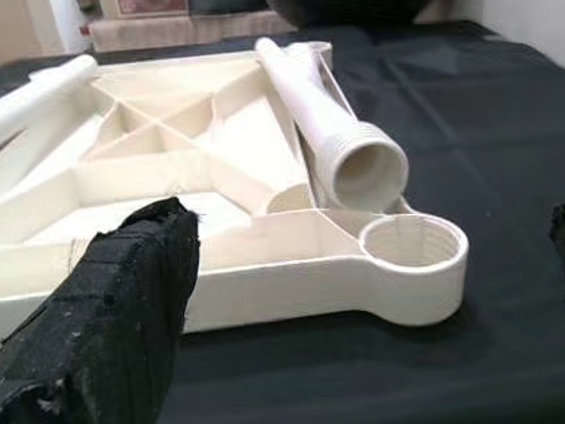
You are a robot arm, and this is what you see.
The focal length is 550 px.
distance from camera to the point at 493,299 ... 29.5 centimetres
the point at 365,76 range from camera ... 70.4 centimetres
relative depth the point at 308,194 wrt the point at 151,284 ... 27.5 centimetres
the point at 261,242-the point at 381,59 closer to camera ... the point at 261,242
the point at 302,186 distance from viewpoint ... 36.1 centimetres
range the point at 381,59 to the point at 365,76 ... 7.9 centimetres
